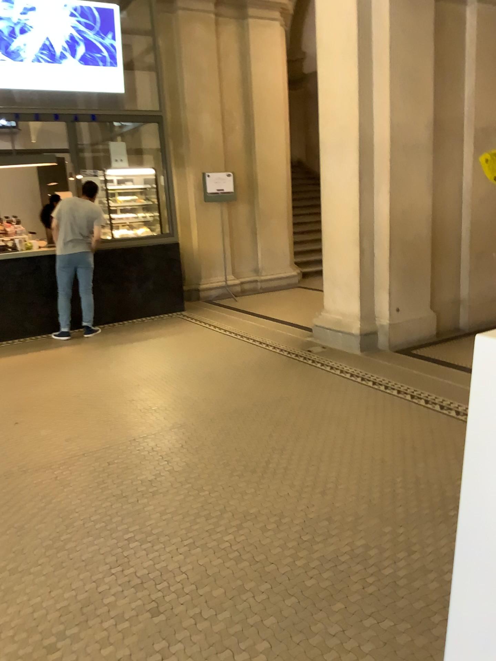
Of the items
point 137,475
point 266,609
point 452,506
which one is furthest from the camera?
point 137,475

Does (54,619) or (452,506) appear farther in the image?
(452,506)

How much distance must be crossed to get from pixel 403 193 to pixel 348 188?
1.54 ft

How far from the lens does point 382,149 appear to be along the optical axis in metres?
4.71

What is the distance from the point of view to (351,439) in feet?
10.7

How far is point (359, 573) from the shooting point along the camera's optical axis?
2107 millimetres

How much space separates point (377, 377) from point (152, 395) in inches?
68.0

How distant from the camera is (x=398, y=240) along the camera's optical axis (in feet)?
15.8

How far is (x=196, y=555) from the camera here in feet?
7.48

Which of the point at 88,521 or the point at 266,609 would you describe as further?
the point at 88,521

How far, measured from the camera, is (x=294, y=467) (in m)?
2.96

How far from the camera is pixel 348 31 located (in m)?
4.57

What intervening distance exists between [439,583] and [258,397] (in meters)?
2.14

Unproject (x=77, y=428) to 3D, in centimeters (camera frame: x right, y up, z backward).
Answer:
(-113, -66, -365)

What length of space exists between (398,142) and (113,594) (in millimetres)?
4043

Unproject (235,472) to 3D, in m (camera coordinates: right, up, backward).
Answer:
(-0.07, -0.77, -2.94)

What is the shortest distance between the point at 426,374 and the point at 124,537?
269 centimetres

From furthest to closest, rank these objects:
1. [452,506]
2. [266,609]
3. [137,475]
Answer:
1. [137,475]
2. [452,506]
3. [266,609]

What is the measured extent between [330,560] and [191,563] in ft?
1.83

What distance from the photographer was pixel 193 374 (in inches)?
182

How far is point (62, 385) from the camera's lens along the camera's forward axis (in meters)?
4.59

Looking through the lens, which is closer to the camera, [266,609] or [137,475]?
[266,609]

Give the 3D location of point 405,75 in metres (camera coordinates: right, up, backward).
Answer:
(1.28, 2.08, -4.53)
